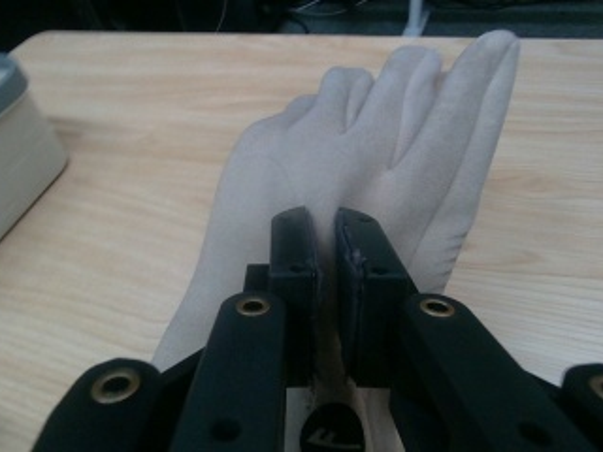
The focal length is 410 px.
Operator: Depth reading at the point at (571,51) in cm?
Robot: 36.3 centimetres
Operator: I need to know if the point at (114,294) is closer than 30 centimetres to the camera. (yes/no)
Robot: yes
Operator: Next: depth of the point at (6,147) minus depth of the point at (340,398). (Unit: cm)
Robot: 19.9 centimetres
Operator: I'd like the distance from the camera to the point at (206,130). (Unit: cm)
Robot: 35.4 centimetres
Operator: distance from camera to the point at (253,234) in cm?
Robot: 12.7 centimetres
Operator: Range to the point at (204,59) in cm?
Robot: 43.6 centimetres
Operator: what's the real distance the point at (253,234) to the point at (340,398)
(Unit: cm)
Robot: 5.9 centimetres
